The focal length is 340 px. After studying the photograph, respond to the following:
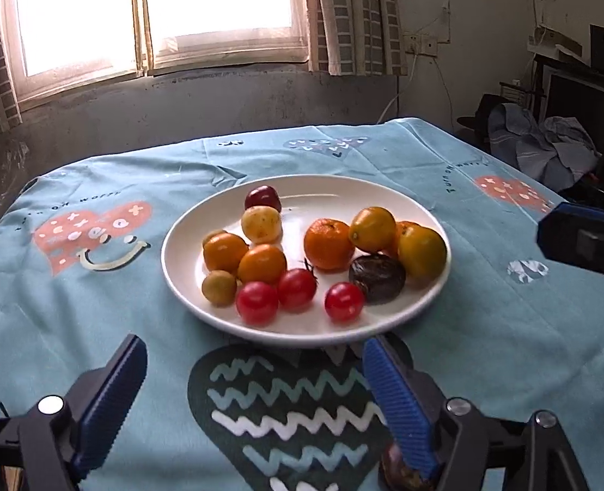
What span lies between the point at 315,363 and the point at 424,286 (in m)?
0.106

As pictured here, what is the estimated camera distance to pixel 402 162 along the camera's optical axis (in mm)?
501

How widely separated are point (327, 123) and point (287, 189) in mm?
885

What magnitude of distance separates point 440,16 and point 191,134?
3.671 ft

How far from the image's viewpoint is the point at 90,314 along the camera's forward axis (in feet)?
0.758

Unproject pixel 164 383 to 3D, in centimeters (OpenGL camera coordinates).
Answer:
(-8.7, -9.1, -19.2)

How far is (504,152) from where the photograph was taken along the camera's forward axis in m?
1.004

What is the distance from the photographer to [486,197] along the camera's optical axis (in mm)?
404

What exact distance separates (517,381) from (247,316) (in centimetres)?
20.2

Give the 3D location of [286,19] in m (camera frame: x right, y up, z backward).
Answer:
(-0.025, 0.784, -0.974)

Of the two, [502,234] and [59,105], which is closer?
[502,234]

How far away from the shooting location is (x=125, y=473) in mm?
135

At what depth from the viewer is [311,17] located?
862 mm

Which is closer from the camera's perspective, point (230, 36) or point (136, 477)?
point (136, 477)

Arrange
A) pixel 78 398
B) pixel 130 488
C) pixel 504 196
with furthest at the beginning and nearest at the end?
pixel 504 196 > pixel 130 488 > pixel 78 398

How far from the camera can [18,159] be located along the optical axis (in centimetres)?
79.0

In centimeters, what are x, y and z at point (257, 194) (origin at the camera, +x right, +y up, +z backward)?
(-4.6, 5.4, -34.9)

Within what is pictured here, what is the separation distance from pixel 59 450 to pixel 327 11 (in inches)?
40.96

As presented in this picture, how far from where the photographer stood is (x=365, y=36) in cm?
88.1

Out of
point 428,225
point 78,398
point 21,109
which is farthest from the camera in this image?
point 21,109

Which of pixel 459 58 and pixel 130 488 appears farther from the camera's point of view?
pixel 459 58

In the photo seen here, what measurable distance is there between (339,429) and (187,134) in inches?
42.30

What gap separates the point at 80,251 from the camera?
297 mm
